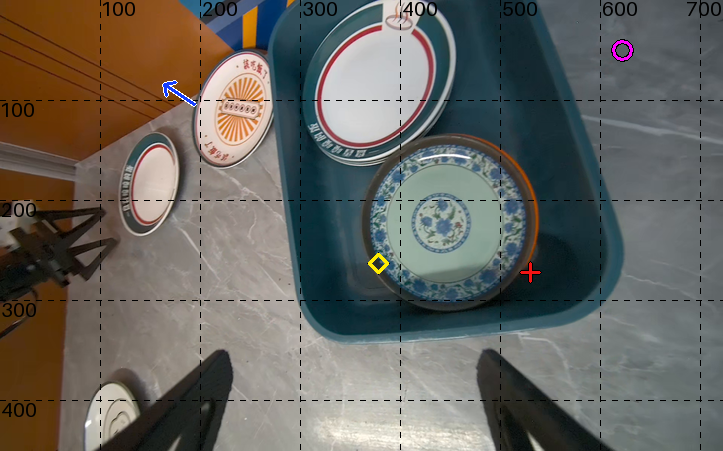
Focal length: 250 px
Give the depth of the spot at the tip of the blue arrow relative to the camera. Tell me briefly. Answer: Around 0.462 m.
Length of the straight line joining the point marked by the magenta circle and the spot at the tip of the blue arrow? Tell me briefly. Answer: Roughly 0.633 m.
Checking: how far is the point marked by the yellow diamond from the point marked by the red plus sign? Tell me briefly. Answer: Roughly 0.136 m.
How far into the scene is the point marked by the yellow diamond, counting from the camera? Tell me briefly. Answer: 0.258 m from the camera.
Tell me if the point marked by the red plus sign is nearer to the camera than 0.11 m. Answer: No
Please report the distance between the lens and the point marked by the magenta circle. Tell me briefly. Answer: About 0.225 m.
